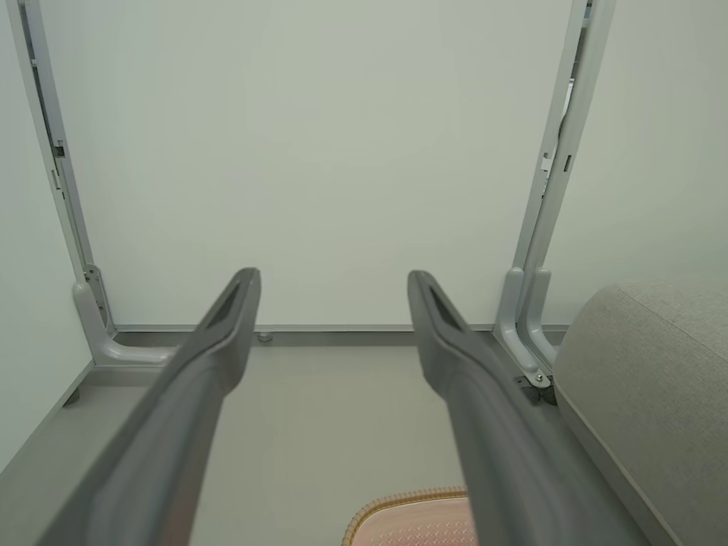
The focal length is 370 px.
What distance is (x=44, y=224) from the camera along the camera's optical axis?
55.4 cm

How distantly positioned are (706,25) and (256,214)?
95.7 cm

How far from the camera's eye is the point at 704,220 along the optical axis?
0.922 meters

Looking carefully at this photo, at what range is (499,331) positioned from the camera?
95.0 cm

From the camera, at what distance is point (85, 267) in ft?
2.413

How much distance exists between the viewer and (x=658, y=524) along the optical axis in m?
0.516

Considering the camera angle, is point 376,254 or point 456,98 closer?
point 456,98

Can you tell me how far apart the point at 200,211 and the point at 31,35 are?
0.414m

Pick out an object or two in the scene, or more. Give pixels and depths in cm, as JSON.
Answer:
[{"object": "basket", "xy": [414, 503], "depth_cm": 47.2}]

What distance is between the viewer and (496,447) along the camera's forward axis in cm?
6.6

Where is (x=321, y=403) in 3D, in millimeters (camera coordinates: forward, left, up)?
(786, 89, -276)

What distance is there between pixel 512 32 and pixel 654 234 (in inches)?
22.90

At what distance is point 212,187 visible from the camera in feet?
2.362

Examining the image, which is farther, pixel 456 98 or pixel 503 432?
pixel 456 98

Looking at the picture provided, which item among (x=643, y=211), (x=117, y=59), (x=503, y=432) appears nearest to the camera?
(x=503, y=432)

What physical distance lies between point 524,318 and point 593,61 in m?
0.564

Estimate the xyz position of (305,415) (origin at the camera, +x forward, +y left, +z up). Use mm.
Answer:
(752, 119, -288)

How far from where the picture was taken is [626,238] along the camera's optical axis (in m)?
0.913
